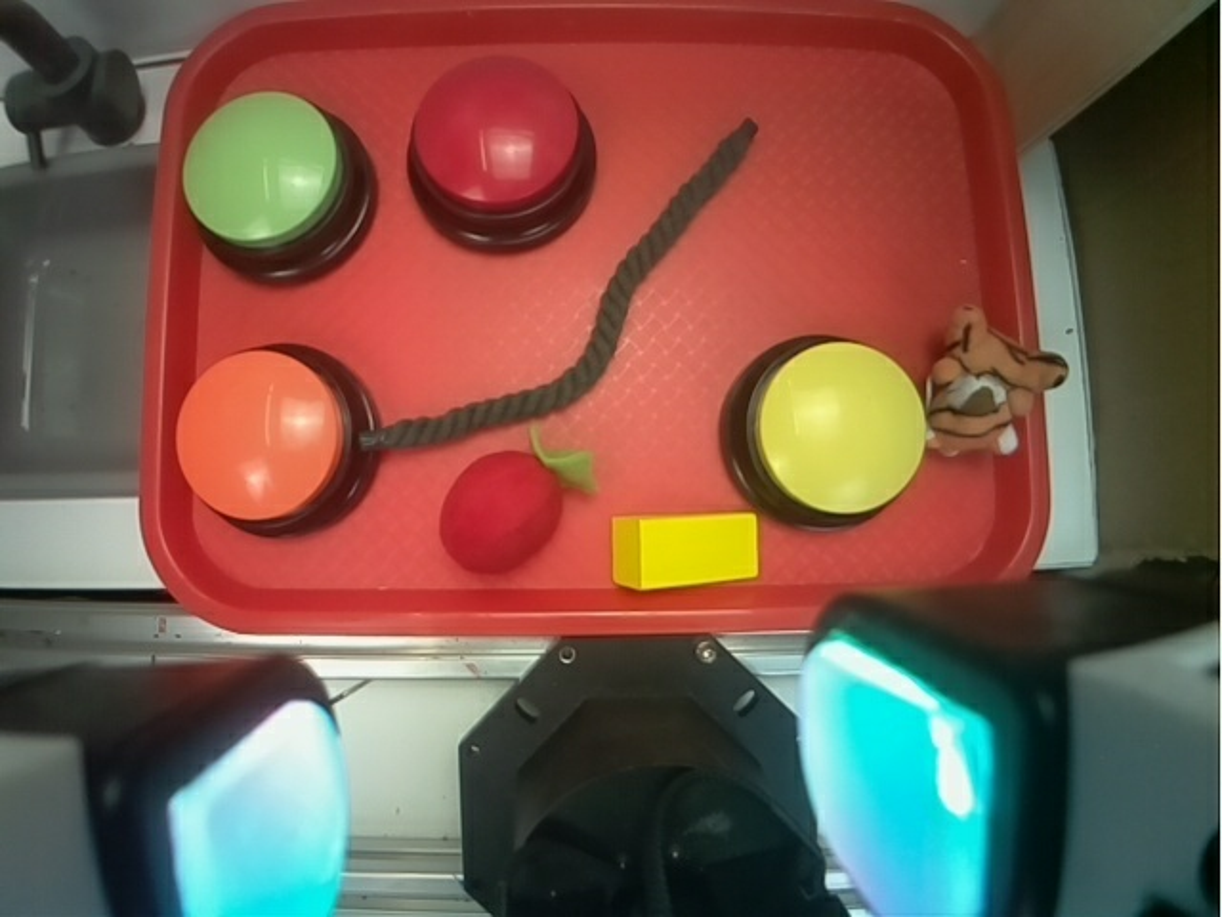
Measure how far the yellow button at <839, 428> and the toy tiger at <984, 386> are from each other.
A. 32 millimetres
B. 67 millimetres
B. 67 millimetres
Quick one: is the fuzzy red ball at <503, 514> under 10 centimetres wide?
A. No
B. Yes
B. Yes
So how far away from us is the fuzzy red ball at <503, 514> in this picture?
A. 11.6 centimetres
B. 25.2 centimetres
B. 25.2 centimetres
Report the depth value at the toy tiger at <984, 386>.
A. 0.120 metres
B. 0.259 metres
B. 0.259 metres
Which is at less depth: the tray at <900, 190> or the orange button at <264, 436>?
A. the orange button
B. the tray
A. the orange button
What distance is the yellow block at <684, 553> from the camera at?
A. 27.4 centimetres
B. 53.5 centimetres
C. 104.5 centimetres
A. 27.4 centimetres
